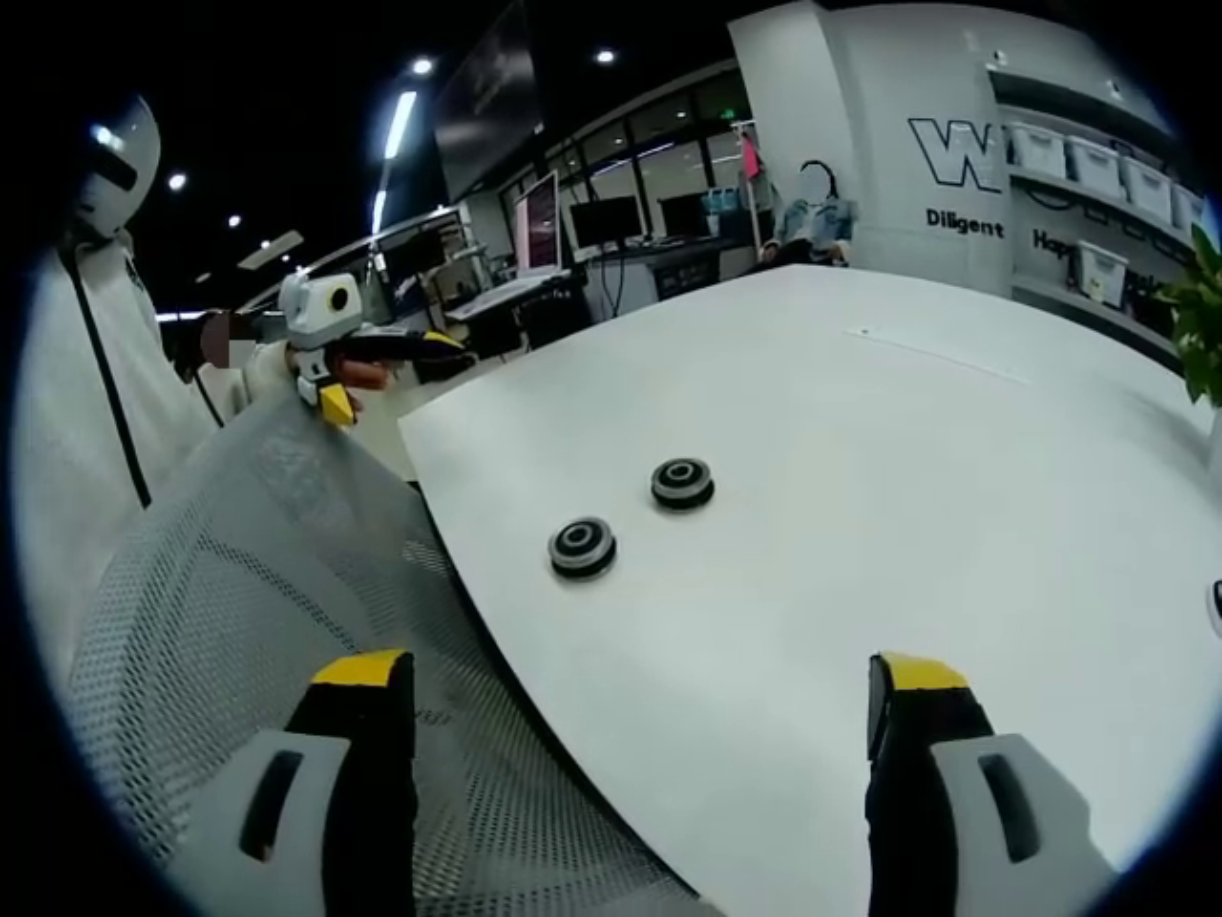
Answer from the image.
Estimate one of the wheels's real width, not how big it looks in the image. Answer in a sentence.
The width across one of the wheels works out to 1.7 in.
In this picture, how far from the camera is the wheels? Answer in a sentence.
The wheels are at a depth of 9.5 in.
